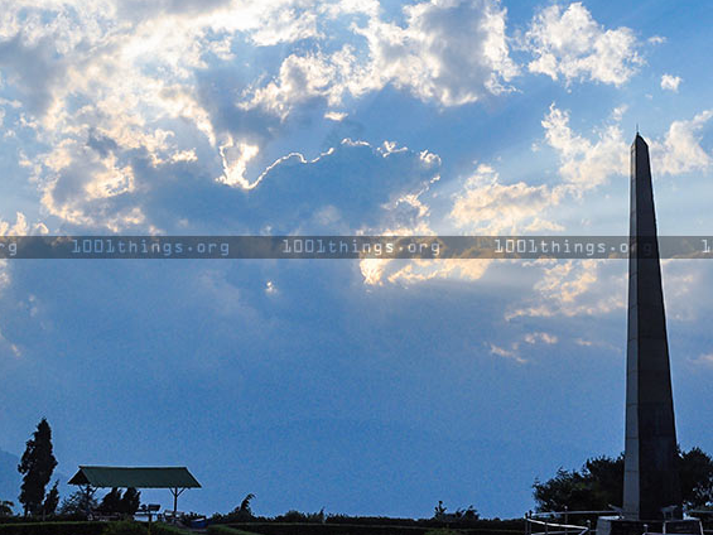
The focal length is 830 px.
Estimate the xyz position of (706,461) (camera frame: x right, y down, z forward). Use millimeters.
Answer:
(20602, 11477, 46870)

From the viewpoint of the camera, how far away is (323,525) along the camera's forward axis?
52.9 m

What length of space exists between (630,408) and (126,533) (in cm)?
2762

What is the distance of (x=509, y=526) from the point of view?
46871 millimetres

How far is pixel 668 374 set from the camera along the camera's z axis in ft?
79.4

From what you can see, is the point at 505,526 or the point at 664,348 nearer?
the point at 664,348

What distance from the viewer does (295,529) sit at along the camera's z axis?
52.7 metres

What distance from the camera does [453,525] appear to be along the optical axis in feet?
158

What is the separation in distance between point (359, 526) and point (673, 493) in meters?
31.1

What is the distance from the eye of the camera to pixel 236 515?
195 ft

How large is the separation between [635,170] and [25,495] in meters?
63.0

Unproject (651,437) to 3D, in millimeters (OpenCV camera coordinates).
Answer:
(8754, 5056, 23746)

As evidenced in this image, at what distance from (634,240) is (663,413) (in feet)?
17.7

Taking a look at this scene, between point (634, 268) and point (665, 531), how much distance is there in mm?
7868

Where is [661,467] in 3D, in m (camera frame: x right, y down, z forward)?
(9.02, 5.93, 23.62)

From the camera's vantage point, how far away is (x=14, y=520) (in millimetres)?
51418

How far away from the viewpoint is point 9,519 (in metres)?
52.0

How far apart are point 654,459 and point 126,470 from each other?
4791cm

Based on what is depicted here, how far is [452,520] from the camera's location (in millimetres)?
51116
